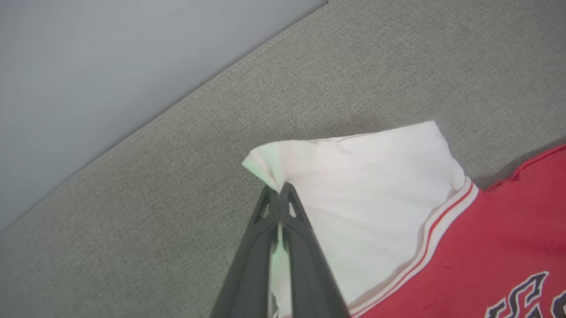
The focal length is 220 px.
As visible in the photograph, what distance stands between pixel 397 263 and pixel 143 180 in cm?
21.3

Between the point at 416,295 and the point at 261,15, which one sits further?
the point at 261,15

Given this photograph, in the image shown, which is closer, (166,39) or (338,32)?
(338,32)

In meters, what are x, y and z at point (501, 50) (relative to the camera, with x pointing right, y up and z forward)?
(0.238, 0.112, 0.224)

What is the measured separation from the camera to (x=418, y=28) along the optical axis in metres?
0.228

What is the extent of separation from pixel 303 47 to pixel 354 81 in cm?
6.1

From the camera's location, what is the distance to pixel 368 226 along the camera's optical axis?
0.165 metres

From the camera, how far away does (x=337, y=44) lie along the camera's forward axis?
21.8 cm

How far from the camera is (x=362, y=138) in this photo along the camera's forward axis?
166 mm

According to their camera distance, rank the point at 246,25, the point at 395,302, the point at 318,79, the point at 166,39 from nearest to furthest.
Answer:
the point at 395,302, the point at 318,79, the point at 166,39, the point at 246,25

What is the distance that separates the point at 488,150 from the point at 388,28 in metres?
0.154

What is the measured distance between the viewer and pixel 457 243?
171 mm

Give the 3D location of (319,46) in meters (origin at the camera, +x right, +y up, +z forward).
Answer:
(0.037, 0.107, 0.217)

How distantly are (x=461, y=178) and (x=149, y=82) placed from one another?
1.147 ft

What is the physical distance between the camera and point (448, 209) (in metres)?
0.171

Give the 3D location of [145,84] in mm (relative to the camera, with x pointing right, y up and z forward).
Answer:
(-175, 86, 273)

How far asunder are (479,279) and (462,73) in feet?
0.621

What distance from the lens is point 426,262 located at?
0.541 feet

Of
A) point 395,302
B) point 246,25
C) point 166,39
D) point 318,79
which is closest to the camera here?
point 395,302

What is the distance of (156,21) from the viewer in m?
0.254

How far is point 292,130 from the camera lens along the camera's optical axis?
0.191 meters

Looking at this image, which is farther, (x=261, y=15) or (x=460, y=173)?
(x=261, y=15)

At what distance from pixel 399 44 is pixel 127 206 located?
295mm
